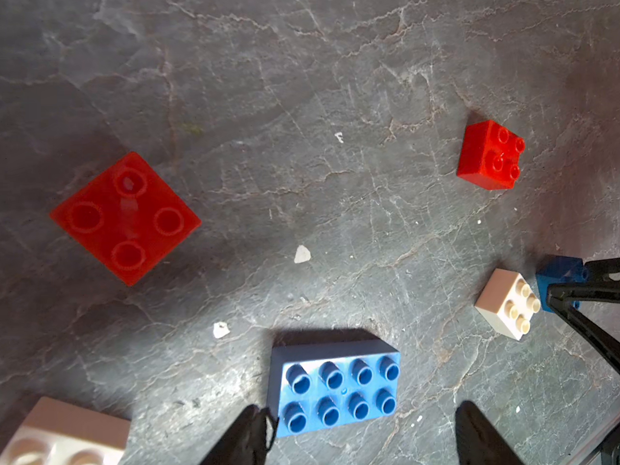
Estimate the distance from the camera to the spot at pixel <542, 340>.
237 millimeters.
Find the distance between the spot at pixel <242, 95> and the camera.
150 millimeters.
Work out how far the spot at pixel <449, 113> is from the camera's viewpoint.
190 millimeters.
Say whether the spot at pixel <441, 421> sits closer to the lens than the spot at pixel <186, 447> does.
No.
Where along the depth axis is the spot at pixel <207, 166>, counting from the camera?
147 millimeters.
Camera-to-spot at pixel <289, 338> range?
164 millimeters.
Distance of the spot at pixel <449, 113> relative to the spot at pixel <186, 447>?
214 millimeters.
